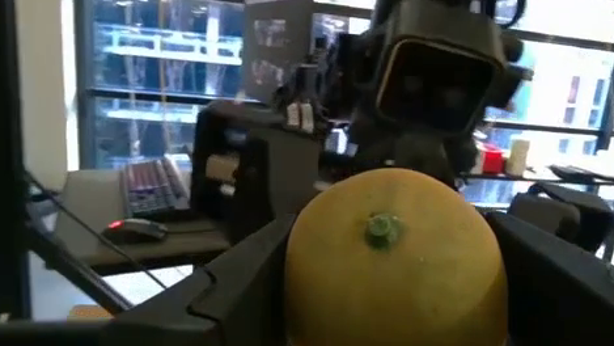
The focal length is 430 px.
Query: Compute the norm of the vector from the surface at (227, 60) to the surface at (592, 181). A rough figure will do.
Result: ~2.78 m.
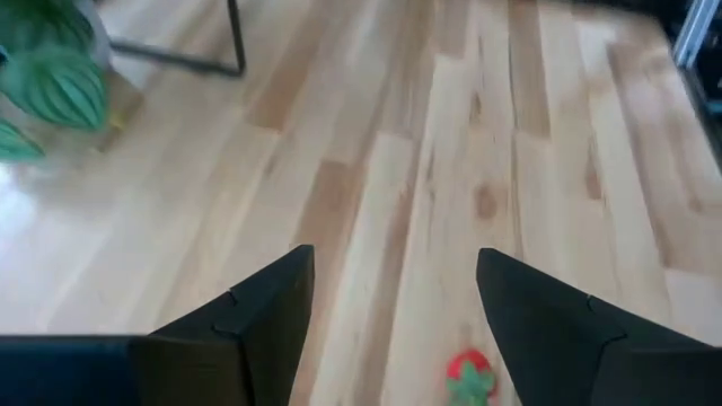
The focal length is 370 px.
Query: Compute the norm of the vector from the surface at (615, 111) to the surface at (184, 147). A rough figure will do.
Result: ~0.47 m.
